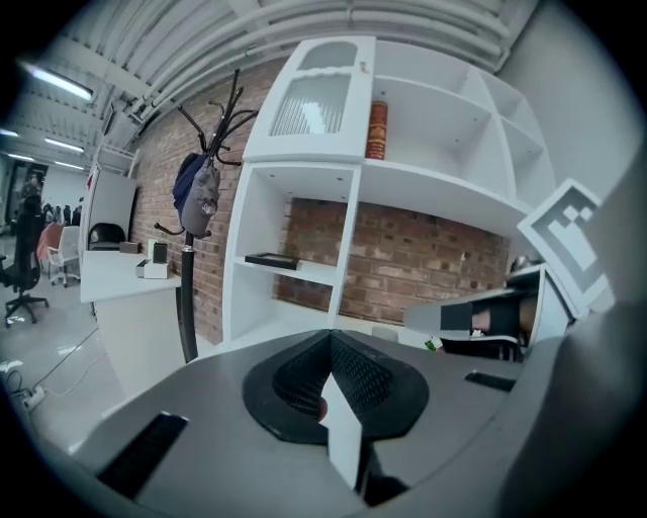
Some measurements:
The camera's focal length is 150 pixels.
Question: what is distance of the surface at (344,243) to the camera
Tell me briefly.
Answer: The camera is 295 mm from the surface at (344,243).

Question: what is distance of the surface at (456,250) to the camera
Tell me briefly.
Answer: The camera is 512 mm from the surface at (456,250).

Question: what is distance of the surface at (213,319) to the camera
Tell me briefly.
Answer: The camera is 751 mm from the surface at (213,319).

Question: what is distance of the surface at (453,194) to the camera
Tell me briefly.
Answer: The camera is 293 mm from the surface at (453,194).

